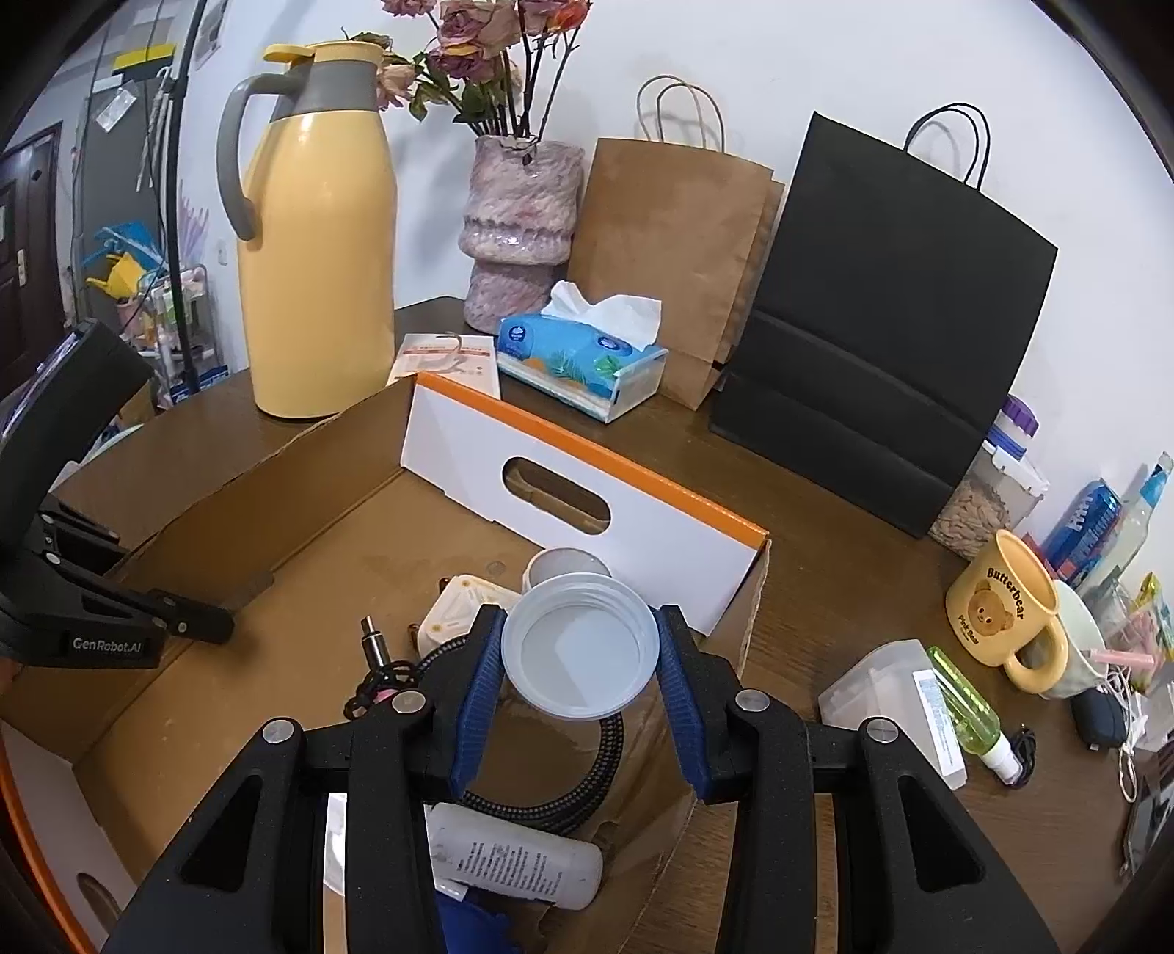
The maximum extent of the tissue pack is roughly 157 mm.
